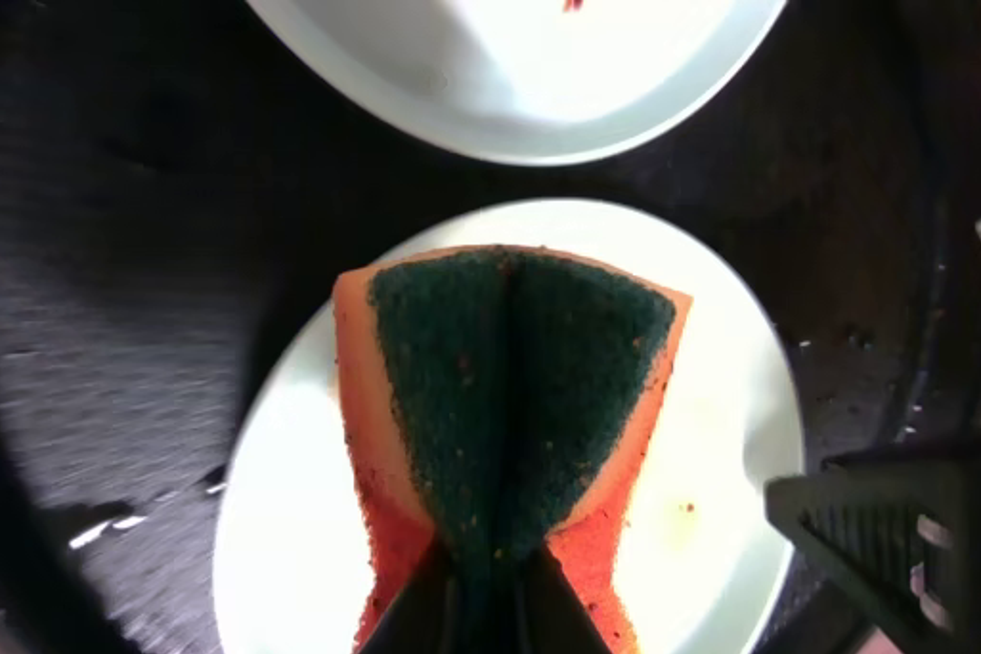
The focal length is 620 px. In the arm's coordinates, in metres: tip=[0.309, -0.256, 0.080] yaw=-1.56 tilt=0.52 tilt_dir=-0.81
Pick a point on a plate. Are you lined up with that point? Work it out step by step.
Plate: pixel (702, 557)
Where the gripper would land: (361, 434)
Offset right in the picture ≈ 0.123 m
Offset up in the picture ≈ -0.057 m
Picture right, in the arm's axes = (cos(yaw), sin(yaw)) = (cos(-1.56), sin(-1.56)) = (0.011, -1.000)
Picture up, in the arm's axes = (-sin(yaw), cos(yaw)) = (1.000, 0.011)
Move = offset right × picture right + offset up × picture up = 0.123 × (0.011, -1.000) + (-0.057) × (1.000, 0.011) = (-0.056, -0.124) m
New position = tip + move = (0.309, -0.256) + (-0.056, -0.124) = (0.253, -0.380) m
Distance to move = √((-0.056)² + (-0.124)²) = 0.136 m
Lined up (within 0.02 m)? 0.136 ≥ 0.02, so no
